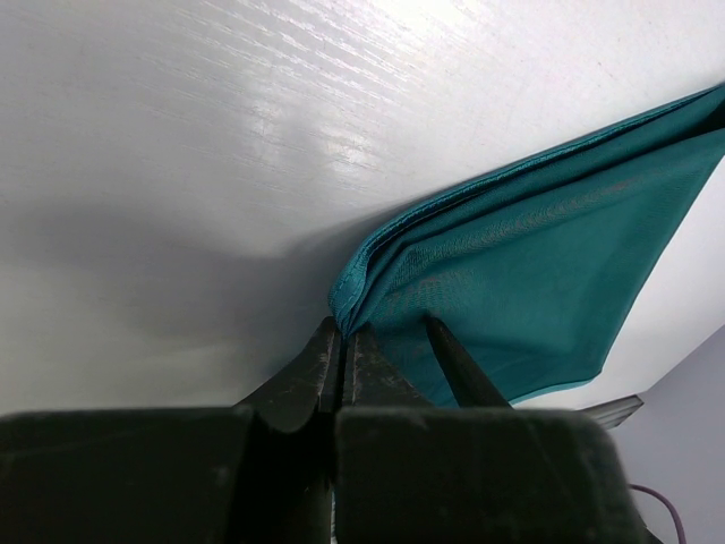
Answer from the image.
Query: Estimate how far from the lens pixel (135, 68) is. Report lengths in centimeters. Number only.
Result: 8.6
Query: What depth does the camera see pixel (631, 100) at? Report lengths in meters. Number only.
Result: 0.170
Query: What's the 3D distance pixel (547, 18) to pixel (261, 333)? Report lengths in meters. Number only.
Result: 0.133
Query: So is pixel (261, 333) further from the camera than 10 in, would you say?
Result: No.
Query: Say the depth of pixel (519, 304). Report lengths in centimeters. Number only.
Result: 21.9
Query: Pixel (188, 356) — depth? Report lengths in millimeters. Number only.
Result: 148
